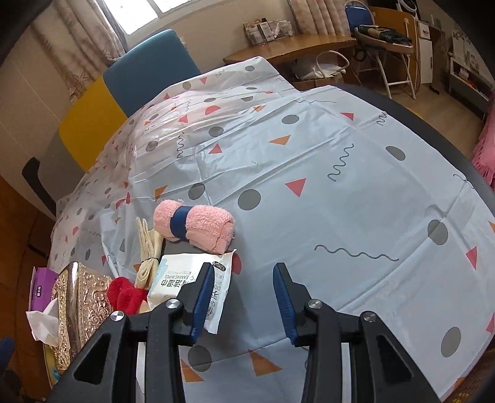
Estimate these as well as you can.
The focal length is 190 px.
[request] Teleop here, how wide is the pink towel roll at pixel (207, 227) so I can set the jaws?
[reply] It measures about 1.7 in.
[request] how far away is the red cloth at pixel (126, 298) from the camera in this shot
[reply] Maybe 7.9 in.
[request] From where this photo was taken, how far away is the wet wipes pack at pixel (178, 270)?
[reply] 7.3 in or so.
